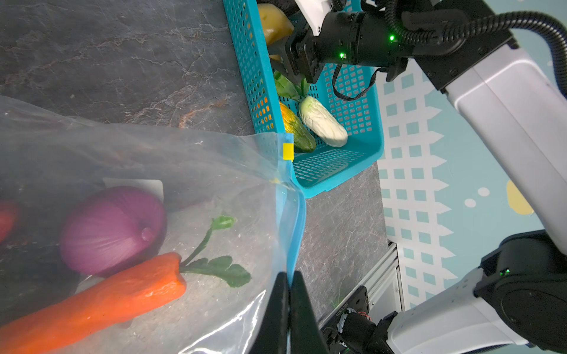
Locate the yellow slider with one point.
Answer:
(288, 151)

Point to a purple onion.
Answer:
(110, 229)

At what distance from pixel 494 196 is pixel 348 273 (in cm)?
37.5

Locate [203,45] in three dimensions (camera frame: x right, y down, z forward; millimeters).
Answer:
(-120, -167, 282)

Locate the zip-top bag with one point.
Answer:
(122, 147)

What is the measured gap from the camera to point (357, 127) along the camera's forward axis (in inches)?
16.34

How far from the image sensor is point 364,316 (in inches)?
16.90

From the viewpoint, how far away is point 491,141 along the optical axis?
0.606 ft

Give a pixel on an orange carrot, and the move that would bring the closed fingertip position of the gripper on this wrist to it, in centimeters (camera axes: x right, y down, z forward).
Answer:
(101, 300), offset (-13.7, 3.9, 5.3)

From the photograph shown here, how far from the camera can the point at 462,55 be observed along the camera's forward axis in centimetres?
17.7

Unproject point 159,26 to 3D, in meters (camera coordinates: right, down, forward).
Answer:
(-0.160, -0.170, 0.248)

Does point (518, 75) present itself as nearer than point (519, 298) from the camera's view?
Yes

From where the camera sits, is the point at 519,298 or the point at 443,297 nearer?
the point at 519,298

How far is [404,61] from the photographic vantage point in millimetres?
219

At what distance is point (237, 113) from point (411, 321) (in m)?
0.407

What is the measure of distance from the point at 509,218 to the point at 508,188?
66 millimetres

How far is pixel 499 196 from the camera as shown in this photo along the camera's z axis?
44.9 cm

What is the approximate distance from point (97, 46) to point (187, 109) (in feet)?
0.329

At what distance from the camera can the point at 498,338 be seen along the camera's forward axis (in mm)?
227

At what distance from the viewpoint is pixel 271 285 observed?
30.1cm

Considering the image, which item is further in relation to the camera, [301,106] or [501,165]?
[301,106]

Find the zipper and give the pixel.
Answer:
[296, 220]
